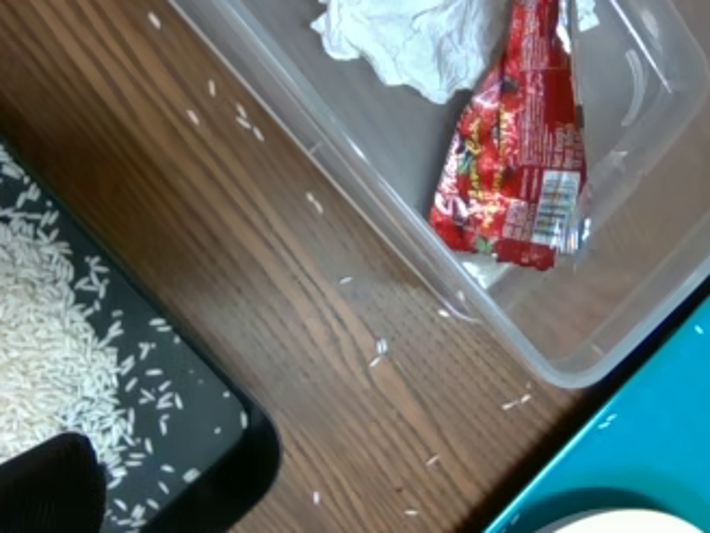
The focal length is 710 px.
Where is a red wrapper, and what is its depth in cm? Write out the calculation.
Position in the image: (511, 187)
Edge pixels: (476, 93), (582, 127)
Size in the image = sqrt((582 - 476)^2 + (127 - 93)^2) = 111 px
True size ≈ 4.8 cm
Depth = focal length * true size / size in the image = 710 * 4.8 / 111 = 30.7 cm
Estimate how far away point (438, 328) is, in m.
0.34
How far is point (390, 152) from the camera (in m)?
0.31
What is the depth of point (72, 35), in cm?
27.2
